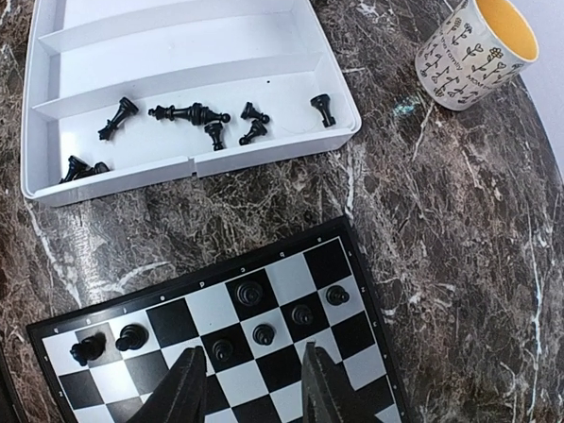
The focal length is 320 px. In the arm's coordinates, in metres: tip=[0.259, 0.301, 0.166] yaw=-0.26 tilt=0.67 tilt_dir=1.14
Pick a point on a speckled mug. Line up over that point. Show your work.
Speckled mug: at (481, 48)
Spot straight below the gripper: (229, 309)
Gap right in the image ≈ 0.207 m
Gap up in the image ≈ 0.202 m
Image right, in the arm's axes = (cos(yaw), sin(yaw)) = (cos(-0.26), sin(-0.26)) = (0.966, -0.257)
Image up, in the arm's axes = (-sin(yaw), cos(yaw)) = (0.257, 0.966)
Move = gap right × image right + gap up × image up = 0.207 × (0.966, -0.257) + 0.202 × (0.257, 0.966) = (0.252, 0.142) m
Goal = tip + move = (0.259, 0.301) + (0.252, 0.142) = (0.511, 0.443) m
Length of the move = √(0.252² + 0.142²) = 0.289 m
Already lined up (within 0.02 m)? 0.289 ≥ 0.02, so no
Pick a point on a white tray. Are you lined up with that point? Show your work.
White tray: at (222, 41)
Spot straight below the gripper: (229, 309)
Gap right in the image ≈ -0.010 m
Gap up in the image ≈ 0.241 m
Image right, in the arm's axes = (cos(yaw), sin(yaw)) = (cos(-0.26), sin(-0.26)) = (0.966, -0.257)
Image up, in the arm's axes = (-sin(yaw), cos(yaw)) = (0.257, 0.966)
Move = gap right × image right + gap up × image up = -0.010 × (0.966, -0.257) + 0.241 × (0.257, 0.966) = (0.052, 0.235) m
Goal = tip + move = (0.259, 0.301) + (0.052, 0.235) = (0.311, 0.536) m
Length of the move = √(0.052² + 0.235²) = 0.241 m
Lined up (within 0.02 m)? 0.241 ≥ 0.02, so no
